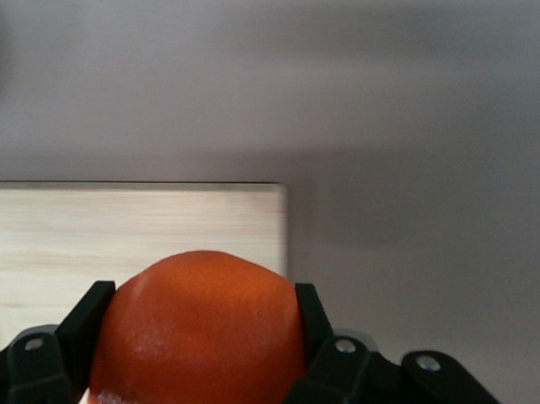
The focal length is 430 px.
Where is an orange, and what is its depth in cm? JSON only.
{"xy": [200, 333], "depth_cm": 11.0}
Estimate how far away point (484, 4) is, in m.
0.26
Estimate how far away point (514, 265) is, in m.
0.32
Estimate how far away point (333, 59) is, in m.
0.28
